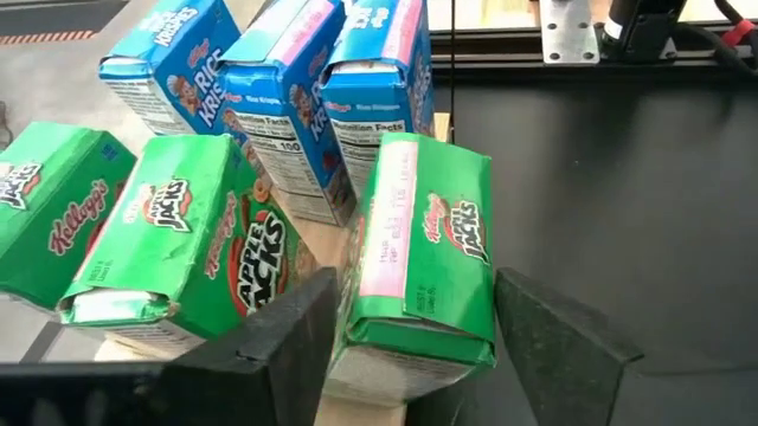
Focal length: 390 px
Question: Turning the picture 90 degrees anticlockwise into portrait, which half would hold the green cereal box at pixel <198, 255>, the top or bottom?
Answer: Bottom.

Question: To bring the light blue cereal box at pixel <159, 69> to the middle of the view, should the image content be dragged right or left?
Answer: Right.

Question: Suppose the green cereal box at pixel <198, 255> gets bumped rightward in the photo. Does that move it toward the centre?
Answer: Yes.

